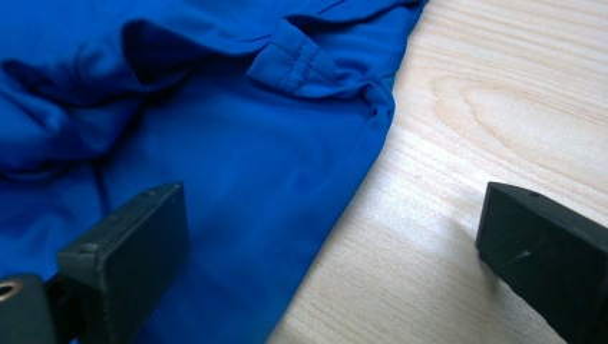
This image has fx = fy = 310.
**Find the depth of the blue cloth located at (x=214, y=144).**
About 98 millimeters

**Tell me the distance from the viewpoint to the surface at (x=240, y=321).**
About 76 millimeters

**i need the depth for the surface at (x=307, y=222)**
About 84 millimeters

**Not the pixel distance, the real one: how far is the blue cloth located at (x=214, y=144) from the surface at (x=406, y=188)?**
About 66 millimeters

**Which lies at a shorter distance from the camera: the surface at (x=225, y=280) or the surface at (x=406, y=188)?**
The surface at (x=225, y=280)

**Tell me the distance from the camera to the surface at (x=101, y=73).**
About 94 millimeters

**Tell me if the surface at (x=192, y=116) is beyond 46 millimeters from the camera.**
Yes

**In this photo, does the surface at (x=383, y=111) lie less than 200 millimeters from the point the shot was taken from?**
Yes

